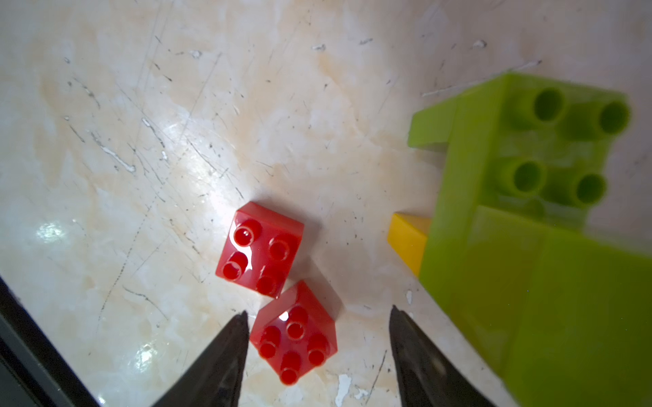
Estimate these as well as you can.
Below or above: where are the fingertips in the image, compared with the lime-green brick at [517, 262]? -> below
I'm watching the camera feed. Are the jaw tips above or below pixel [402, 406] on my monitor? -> above
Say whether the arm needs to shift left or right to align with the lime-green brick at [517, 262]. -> right
